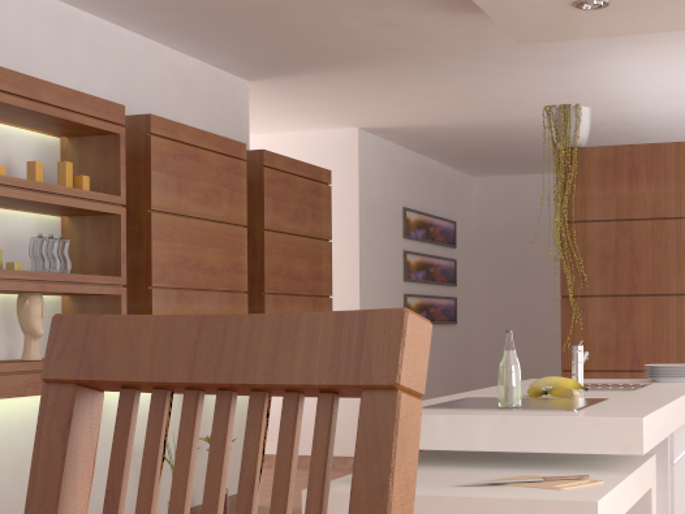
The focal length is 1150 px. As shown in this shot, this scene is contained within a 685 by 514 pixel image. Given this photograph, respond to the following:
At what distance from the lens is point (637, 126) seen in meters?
8.38

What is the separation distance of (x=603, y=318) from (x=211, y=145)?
2.21 m

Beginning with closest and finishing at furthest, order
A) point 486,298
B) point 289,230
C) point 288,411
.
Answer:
point 288,411 < point 289,230 < point 486,298

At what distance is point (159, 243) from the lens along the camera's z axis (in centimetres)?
528

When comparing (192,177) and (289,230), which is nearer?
(192,177)

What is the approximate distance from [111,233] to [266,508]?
234 centimetres

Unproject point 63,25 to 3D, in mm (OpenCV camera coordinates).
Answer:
(-1225, -1020, 5317)

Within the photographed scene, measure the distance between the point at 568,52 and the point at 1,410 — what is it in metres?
3.37

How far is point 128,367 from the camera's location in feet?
2.98

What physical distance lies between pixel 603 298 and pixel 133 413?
535 centimetres

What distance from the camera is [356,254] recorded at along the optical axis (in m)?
8.46

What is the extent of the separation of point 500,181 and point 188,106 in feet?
17.7

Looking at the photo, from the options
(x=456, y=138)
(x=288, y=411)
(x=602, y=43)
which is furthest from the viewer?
(x=456, y=138)

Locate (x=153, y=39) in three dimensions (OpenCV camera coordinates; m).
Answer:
(-0.94, -1.08, 5.98)

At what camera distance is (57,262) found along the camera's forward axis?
4.80 m

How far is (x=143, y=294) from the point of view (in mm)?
5222

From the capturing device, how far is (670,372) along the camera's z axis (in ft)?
15.7

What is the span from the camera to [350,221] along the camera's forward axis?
8496 mm

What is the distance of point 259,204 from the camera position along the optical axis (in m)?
6.26

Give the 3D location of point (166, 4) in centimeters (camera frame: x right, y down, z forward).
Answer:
(-78, -112, 534)

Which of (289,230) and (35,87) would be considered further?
(289,230)

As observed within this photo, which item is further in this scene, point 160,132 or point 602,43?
point 602,43

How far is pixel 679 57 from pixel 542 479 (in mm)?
3961
